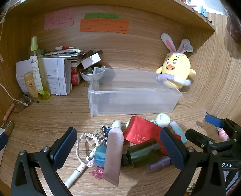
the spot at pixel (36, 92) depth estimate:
9.9 inches
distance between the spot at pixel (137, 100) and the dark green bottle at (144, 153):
5.1 inches
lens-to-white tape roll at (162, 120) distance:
9.2 inches
